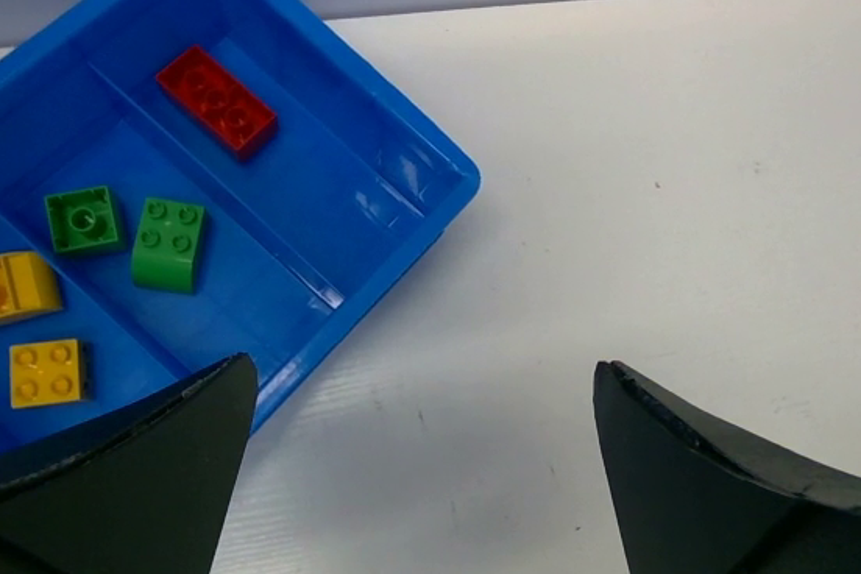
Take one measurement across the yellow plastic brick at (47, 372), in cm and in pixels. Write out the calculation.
Physical span ≈ 3.2 cm
Opposite edges: (44, 342), (51, 404)
Apparent span = √((51 − 44)² + (404 − 342)²) = 62 px
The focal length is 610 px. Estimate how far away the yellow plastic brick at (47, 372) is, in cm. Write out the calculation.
Depth = focal length × physical span / apparent span = 610 × 3.2 / 62 = 31.5 cm
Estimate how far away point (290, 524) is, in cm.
33.7
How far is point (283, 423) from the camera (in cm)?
34.7
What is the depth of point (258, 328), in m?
0.349
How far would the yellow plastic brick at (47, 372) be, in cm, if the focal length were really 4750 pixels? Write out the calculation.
Depth = focal length × physical span / apparent span = 4750 × 3.2 / 62 = 245.2 cm
